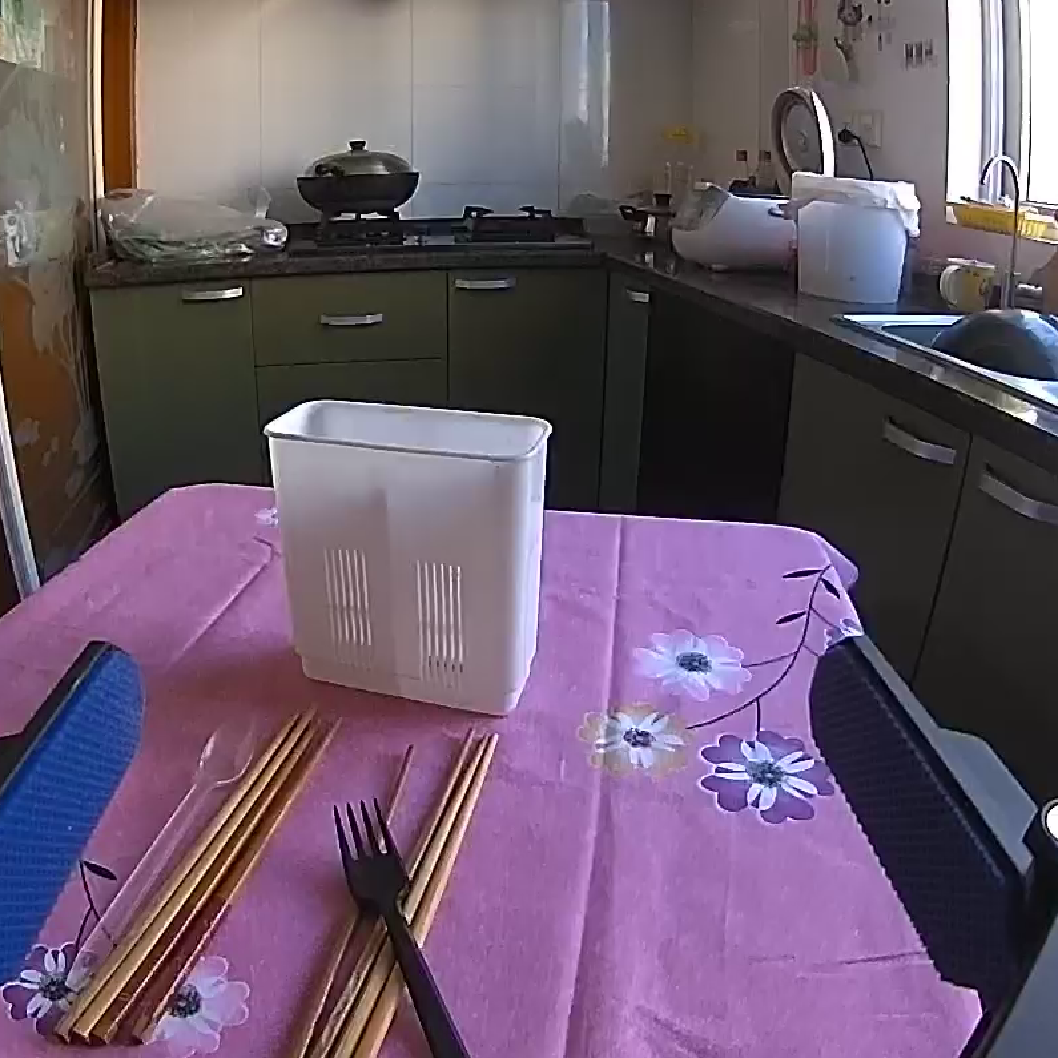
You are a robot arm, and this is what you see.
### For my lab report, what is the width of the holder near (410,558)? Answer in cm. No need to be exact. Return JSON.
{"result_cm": 14}

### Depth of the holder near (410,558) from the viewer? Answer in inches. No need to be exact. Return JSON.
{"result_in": 16}

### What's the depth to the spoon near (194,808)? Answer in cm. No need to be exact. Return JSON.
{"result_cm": 36}

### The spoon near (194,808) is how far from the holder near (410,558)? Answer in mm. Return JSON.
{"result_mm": 171}

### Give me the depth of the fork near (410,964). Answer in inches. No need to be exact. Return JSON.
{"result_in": 11}

